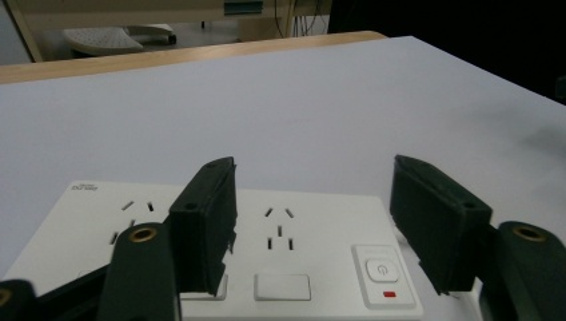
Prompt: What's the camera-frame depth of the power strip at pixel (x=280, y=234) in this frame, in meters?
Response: around 0.178 m

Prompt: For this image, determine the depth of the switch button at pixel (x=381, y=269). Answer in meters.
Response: around 0.166 m

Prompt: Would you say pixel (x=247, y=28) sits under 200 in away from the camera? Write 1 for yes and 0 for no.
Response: 1

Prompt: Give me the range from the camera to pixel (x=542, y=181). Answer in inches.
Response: around 11.5 in

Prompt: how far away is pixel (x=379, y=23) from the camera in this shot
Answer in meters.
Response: around 1.246 m

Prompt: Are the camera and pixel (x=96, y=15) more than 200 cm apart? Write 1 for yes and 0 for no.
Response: 0

